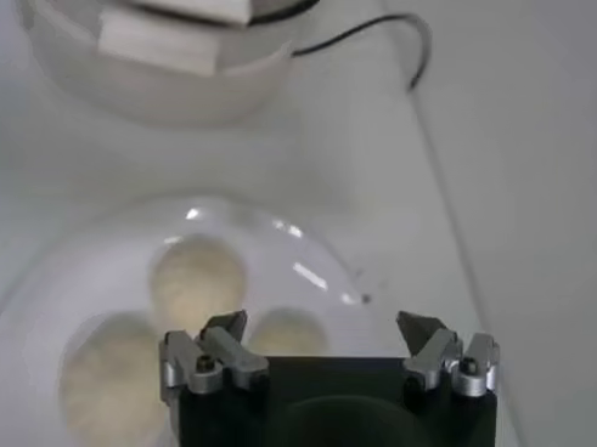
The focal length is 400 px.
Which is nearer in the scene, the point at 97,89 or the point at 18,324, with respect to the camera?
the point at 18,324

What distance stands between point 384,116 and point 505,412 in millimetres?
348

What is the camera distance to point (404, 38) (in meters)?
0.54

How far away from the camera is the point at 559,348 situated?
15.39 inches

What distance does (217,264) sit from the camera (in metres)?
0.36

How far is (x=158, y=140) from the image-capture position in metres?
0.39

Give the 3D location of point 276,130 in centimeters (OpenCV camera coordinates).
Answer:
(-2.4, -10.0, 43.0)

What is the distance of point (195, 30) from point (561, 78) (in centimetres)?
35.2

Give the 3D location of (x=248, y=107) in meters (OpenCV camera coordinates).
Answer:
(-0.053, -0.125, 0.429)

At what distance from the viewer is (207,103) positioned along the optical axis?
1.364 feet

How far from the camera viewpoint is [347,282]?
384mm

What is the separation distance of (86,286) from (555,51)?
0.49m

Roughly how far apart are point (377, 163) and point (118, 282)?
0.960ft

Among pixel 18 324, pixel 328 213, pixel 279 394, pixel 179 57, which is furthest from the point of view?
pixel 328 213

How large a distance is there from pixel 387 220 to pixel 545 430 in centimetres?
26.8

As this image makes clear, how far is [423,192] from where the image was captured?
45.7 cm

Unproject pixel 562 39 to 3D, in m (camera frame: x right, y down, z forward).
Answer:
(0.262, -0.183, 0.388)

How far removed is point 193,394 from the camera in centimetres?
13.8

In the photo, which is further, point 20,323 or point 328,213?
point 328,213

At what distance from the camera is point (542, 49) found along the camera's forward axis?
409 mm

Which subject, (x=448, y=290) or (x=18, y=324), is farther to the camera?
(x=448, y=290)

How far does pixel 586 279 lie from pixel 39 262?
1.580 feet

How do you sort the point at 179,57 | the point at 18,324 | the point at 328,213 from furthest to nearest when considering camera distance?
the point at 328,213 → the point at 179,57 → the point at 18,324
